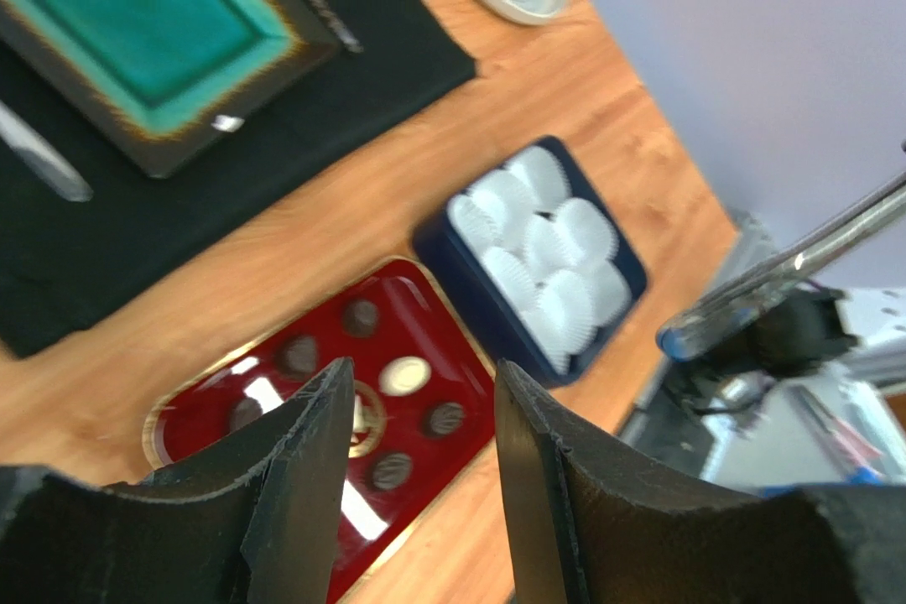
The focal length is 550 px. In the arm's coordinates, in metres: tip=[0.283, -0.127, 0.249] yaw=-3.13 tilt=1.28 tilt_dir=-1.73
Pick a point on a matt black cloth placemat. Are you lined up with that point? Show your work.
Matt black cloth placemat: pixel (47, 261)
Where the gripper would land if lowered straight down: (238, 451)
Offset right in the image ≈ -0.123 m
Offset up in the image ≈ 0.096 m
Image right, in the arm's axes = (cos(yaw), sin(yaw)) = (cos(-3.13), sin(-3.13)) = (-1.000, -0.012)
Image up, in the arm's axes = (-sin(yaw), cos(yaw)) = (0.012, -1.000)
Move = offset right × image right + offset up × image up = -0.123 × (-1.000, -0.012) + 0.096 × (0.012, -1.000) = (0.124, -0.095) m
Goal = tip + move = (0.283, -0.127) + (0.124, -0.095) = (0.407, -0.222) m
Length of the move = √(0.124² + (-0.095)²) = 0.156 m
Lined up (within 0.02 m)? 0.156 ≥ 0.02, so no
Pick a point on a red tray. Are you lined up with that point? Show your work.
Red tray: pixel (420, 332)
Where the gripper would land if lowered straight down: (238, 451)
Offset right in the image ≈ 0.132 m
Offset up in the image ≈ 0.102 m
Image right, in the arm's axes = (cos(yaw), sin(yaw)) = (cos(-3.13), sin(-3.13)) = (-1.000, -0.012)
Image up, in the arm's axes = (-sin(yaw), cos(yaw)) = (0.012, -1.000)
Move = offset right × image right + offset up × image up = 0.132 × (-1.000, -0.012) + 0.102 × (0.012, -1.000) = (-0.131, -0.104) m
Goal = tip + move = (0.283, -0.127) + (-0.131, -0.104) = (0.152, -0.231) m
Length of the move = √((-0.131)² + (-0.104)²) = 0.167 m
Lined up (within 0.02 m)? 0.167 ≥ 0.02, so no
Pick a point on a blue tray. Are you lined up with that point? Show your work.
Blue tray: pixel (487, 315)
Where the gripper would land if lowered straight down: (238, 451)
Offset right in the image ≈ 0.177 m
Offset up in the image ≈ 0.116 m
Image right, in the arm's axes = (cos(yaw), sin(yaw)) = (cos(-3.13), sin(-3.13)) = (-1.000, -0.012)
Image up, in the arm's axes = (-sin(yaw), cos(yaw)) = (0.012, -1.000)
Move = offset right × image right + offset up × image up = 0.177 × (-1.000, -0.012) + 0.116 × (0.012, -1.000) = (-0.176, -0.118) m
Goal = tip + move = (0.283, -0.127) + (-0.176, -0.118) = (0.107, -0.245) m
Length of the move = √((-0.176)² + (-0.118)²) = 0.212 m
Lined up (within 0.02 m)? 0.212 ≥ 0.02, so no
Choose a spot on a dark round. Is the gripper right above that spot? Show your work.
Dark round: pixel (390, 472)
Where the gripper would land if lowered straight down: (238, 451)
Offset right in the image ≈ 0.103 m
Offset up in the image ≈ -0.009 m
Image right, in the arm's axes = (cos(yaw), sin(yaw)) = (cos(-3.13), sin(-3.13)) = (-1.000, -0.012)
Image up, in the arm's axes = (-sin(yaw), cos(yaw)) = (0.012, -1.000)
Move = offset right × image right + offset up × image up = 0.103 × (-1.000, -0.012) + (-0.009) × (0.012, -1.000) = (-0.103, 0.008) m
Goal = tip + move = (0.283, -0.127) + (-0.103, 0.008) = (0.180, -0.119) m
Length of the move = √((-0.103)² + 0.008²) = 0.103 m
Lined up (within 0.02 m)? 0.103 ≥ 0.02, so no
